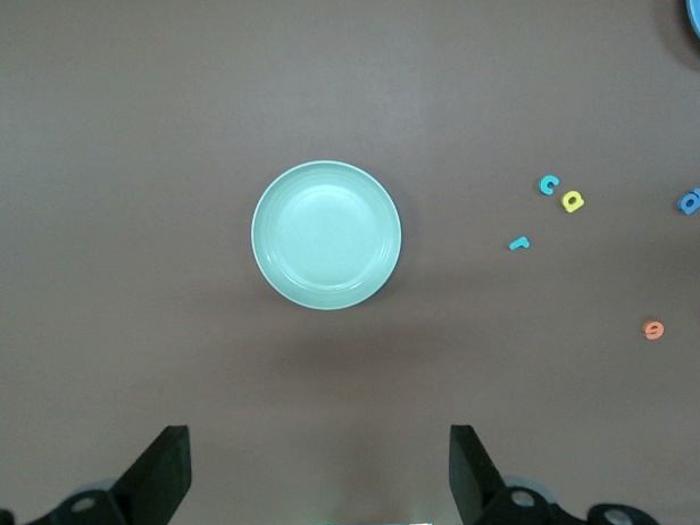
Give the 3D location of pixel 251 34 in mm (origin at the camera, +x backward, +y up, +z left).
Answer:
(-564, 292, 126)

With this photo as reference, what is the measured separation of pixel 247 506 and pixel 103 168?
0.552 m

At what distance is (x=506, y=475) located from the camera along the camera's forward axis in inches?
26.45

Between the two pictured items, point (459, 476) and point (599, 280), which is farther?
point (599, 280)

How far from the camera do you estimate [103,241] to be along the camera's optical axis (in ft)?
2.017

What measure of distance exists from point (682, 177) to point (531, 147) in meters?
0.210

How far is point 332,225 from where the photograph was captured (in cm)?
60.1

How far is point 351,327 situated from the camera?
632 millimetres

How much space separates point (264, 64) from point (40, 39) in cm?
29.1

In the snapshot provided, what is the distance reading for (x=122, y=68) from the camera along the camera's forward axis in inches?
22.58

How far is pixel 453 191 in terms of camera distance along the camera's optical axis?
595 millimetres

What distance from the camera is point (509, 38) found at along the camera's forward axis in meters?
0.559

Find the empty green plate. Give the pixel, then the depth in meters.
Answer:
(325, 235), 0.603 meters

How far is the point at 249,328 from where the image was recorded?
2.084 feet

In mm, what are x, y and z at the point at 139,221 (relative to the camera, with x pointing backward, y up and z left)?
(-609, 57, 293)

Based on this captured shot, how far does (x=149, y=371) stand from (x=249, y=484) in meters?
0.237

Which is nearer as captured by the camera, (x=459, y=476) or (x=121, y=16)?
(x=459, y=476)
